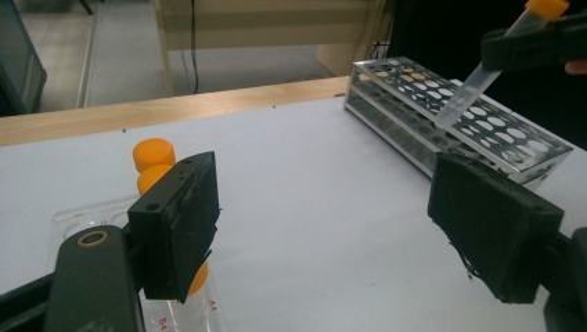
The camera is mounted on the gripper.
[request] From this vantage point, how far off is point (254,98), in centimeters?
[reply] 49.4 cm
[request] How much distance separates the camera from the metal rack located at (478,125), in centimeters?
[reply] 31.7 cm
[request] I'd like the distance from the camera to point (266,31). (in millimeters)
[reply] 1508 mm
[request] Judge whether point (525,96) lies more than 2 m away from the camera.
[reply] No
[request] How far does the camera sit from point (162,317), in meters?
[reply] 0.146 m
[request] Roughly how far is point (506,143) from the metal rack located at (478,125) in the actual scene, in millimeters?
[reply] 33 mm
